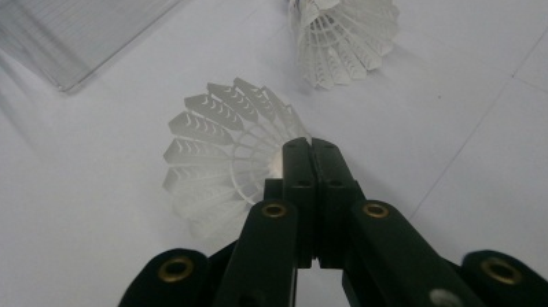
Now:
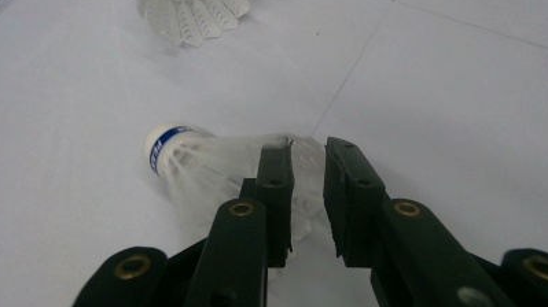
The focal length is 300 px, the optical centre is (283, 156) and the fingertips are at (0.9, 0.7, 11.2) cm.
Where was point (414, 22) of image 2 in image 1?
[531, 100]
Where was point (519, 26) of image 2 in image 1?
out of view
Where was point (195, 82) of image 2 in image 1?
[326, 123]
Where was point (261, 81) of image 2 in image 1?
[385, 133]
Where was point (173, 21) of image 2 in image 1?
[311, 65]
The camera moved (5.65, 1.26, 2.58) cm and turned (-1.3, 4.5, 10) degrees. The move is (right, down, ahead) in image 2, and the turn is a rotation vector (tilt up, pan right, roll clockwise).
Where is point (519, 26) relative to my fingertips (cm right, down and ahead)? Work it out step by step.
Same point in image 1: out of view, so can't triangulate
Estimated depth ~ 15.7 cm
Right of the camera ~ 12.5 cm
Down from the camera ~ -6.9 cm
From the fingertips = (right, down, depth) - fingertips = (12.5, -6.9, 15.7) - (0.9, 0.7, 11.2) = (11.6, -7.6, 4.5) cm
Between the fingers? no
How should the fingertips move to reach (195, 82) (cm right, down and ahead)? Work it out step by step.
Same point in image 1: (326, 123)
Lens distortion: small
Without the rotation = (326, 123) rotated by (1.3, -4.5, -10) degrees = (295, 111)
Parallax in x = 295 - 195 = 100 px
Pixels from centre = 295 - 283 = 12 px
Depth = (focal length * move right - pixels from centre * move ahead) / parallax = (300 * 5.65 - 12 * 2.58) / 100 = (1695 - 30.96) / 100 = 1664.04 / 100 = 16.6 cm
Right of the camera = (x - centre x) * depth / focal length = (195 - 283) * 16.6 / 300 = -4.9 cm
Down from the camera = (y - centre y) * depth / focal length = (82 - 156) * 16.6 / 300 = -4.1 cm
From the fingertips = (right, down, depth) - fingertips = (-4.9, -4.1, 16.6) - (0.9, 0.7, 11.2) = (-5.8, -4.8, 5.4) cm
Between the fingers? no
